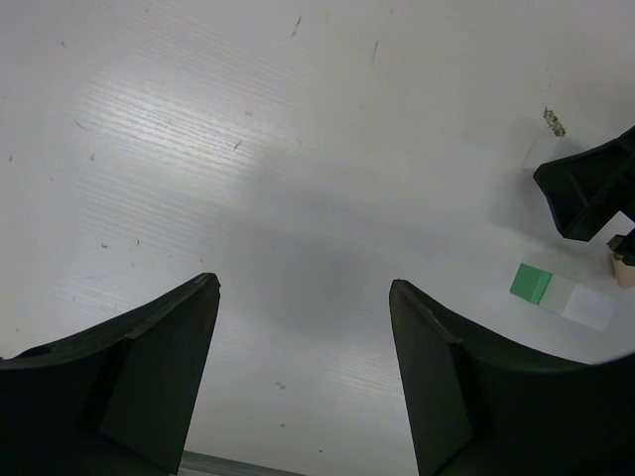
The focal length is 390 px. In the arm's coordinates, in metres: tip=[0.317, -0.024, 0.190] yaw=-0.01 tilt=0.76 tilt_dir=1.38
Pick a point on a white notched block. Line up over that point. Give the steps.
White notched block: at (578, 302)
Spot straight below the gripper: (275, 233)
Offset right in the image ~ 0.235 m
Offset up in the image ~ -0.052 m
Image right, in the arm's axes = (cos(yaw), sin(yaw)) = (cos(-0.01), sin(-0.01)) = (1.000, -0.010)
Image up, in the arm's axes = (-sin(yaw), cos(yaw)) = (0.010, 1.000)
Move = offset right * image right + offset up * image up = 0.235 * (1.000, -0.010) + (-0.052) * (0.010, 1.000) = (0.234, -0.054) m
Goal = tip + move = (0.317, -0.024) + (0.234, -0.054) = (0.551, -0.078) m
Length of the move = sqrt(0.234**2 + (-0.054)**2) = 0.240 m
Already lined up (within 0.02 m)? 0.240 >= 0.02, so no
